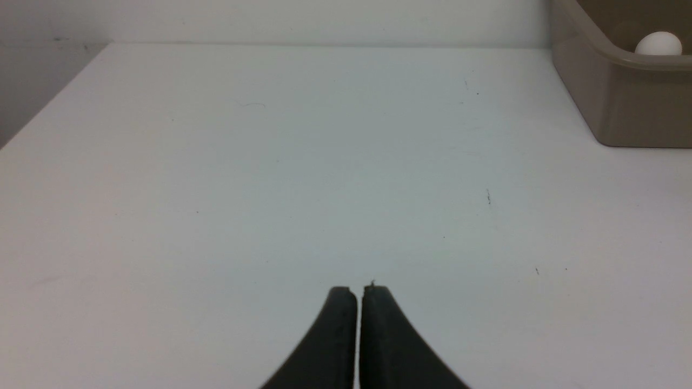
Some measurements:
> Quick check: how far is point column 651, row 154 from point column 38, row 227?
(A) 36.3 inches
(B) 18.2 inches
B
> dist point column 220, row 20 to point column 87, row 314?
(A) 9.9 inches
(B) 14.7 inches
B
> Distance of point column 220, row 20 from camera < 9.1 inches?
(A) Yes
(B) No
B
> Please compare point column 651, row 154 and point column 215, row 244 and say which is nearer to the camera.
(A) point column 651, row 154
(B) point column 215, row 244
B
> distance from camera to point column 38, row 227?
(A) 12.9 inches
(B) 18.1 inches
A
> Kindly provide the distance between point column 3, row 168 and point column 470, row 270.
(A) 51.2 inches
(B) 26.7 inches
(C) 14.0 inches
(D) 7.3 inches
C
